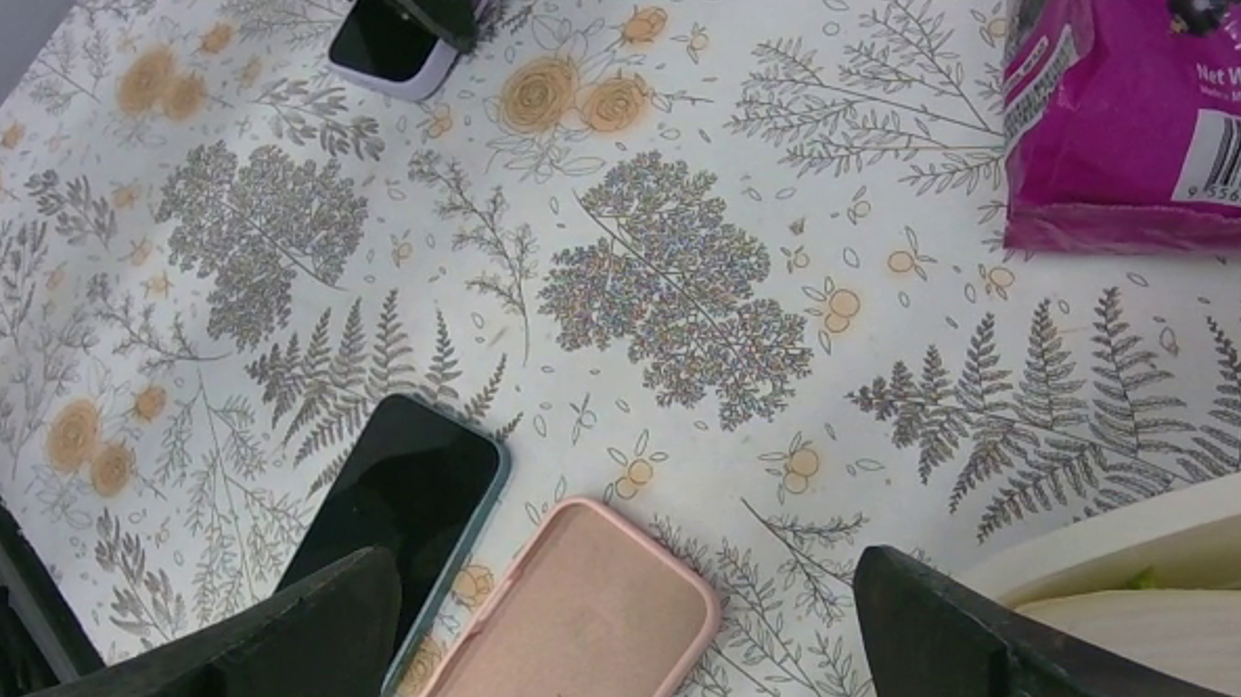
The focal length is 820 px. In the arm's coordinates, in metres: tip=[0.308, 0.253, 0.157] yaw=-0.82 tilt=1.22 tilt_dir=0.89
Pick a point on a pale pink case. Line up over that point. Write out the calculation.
Pale pink case: pixel (591, 628)
Spot straight below the gripper: (778, 647)
Offset right in the image ≈ -0.067 m
Offset up in the image ≈ 0.009 m
Image right, in the arm's axes = (cos(yaw), sin(yaw)) = (cos(-0.82), sin(-0.82)) = (0.682, -0.731)
Image up, in the arm's axes = (-sin(yaw), cos(yaw)) = (0.731, 0.682)
Move = offset right × image right + offset up × image up = -0.067 × (0.682, -0.731) + 0.009 × (0.731, 0.682) = (-0.039, 0.055) m
Target = tip + move = (0.308, 0.253) + (-0.039, 0.055) = (0.269, 0.308) m
Distance to move = √((-0.039)² + 0.055²) = 0.067 m
Already lined up (within 0.02 m)? 0.067 ≥ 0.02, so no
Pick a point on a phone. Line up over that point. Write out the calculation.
Phone: pixel (415, 492)
Spot straight below the gripper: (778, 647)
Offset right in the image ≈ -0.142 m
Offset up in the image ≈ 0.067 m
Image right, in the arm's axes = (cos(yaw), sin(yaw)) = (cos(-0.82), sin(-0.82)) = (0.682, -0.731)
Image up, in the arm's axes = (-sin(yaw), cos(yaw)) = (0.731, 0.682)
Move = offset right × image right + offset up × image up = -0.142 × (0.682, -0.731) + 0.067 × (0.731, 0.682) = (-0.048, 0.149) m
Target = tip + move = (0.308, 0.253) + (-0.048, 0.149) = (0.260, 0.402) m
Distance to move = √((-0.048)² + 0.149²) = 0.157 m
Already lined up (within 0.02 m)? 0.157 ≥ 0.02, so no
